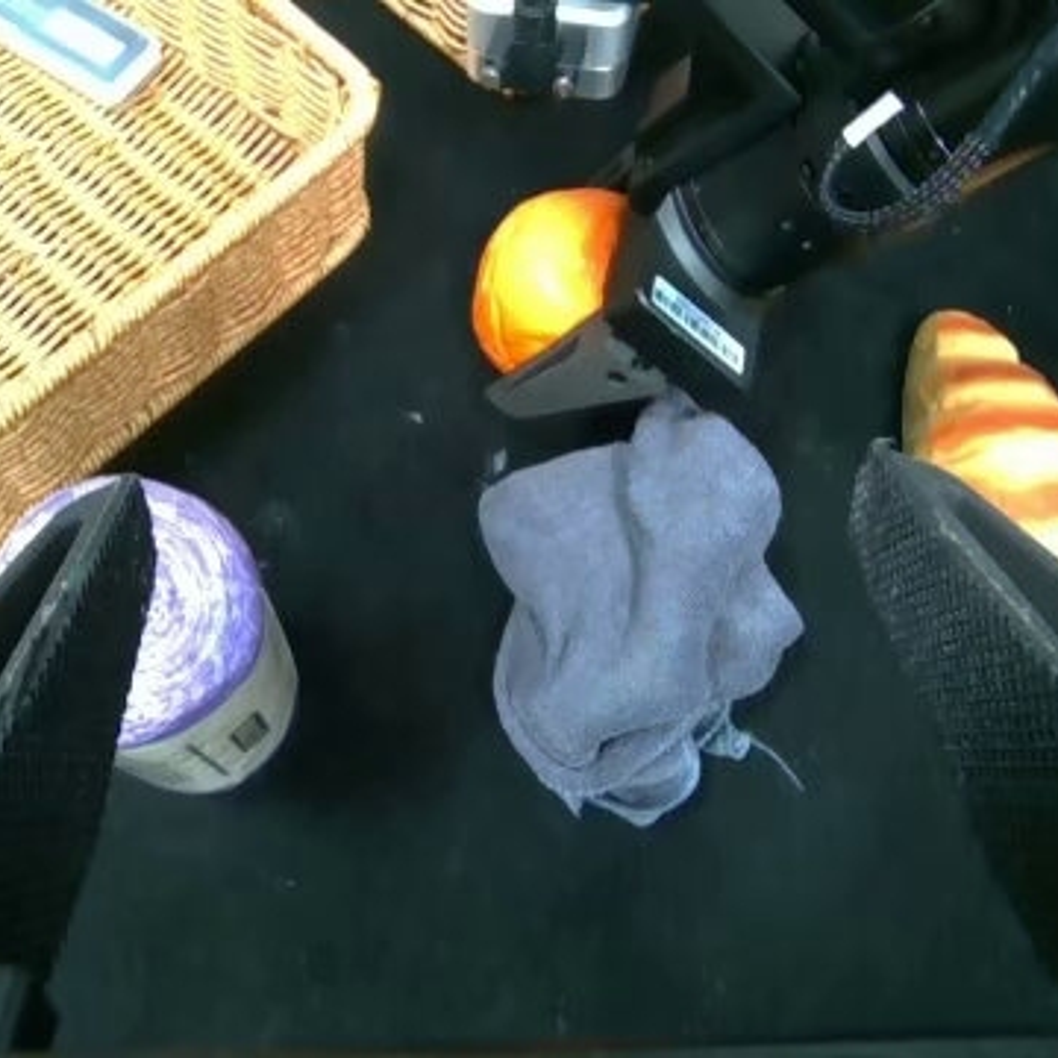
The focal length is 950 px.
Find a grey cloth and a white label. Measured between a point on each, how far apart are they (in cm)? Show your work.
Grey cloth: at (630, 527), depth ≈ 29.1 cm
White label: at (674, 307), depth ≈ 26.7 cm
Difference in the image plane ≈ 6.3 cm
Depth difference = 29.1 - 26.7 = 2.4 cm
Straight-line distance = √(difference in the image plane² + depth difference²) = √(6.3² + 2.4²) = 6.7 cm
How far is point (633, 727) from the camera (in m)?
0.275
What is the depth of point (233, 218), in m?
0.304
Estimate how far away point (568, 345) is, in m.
0.296
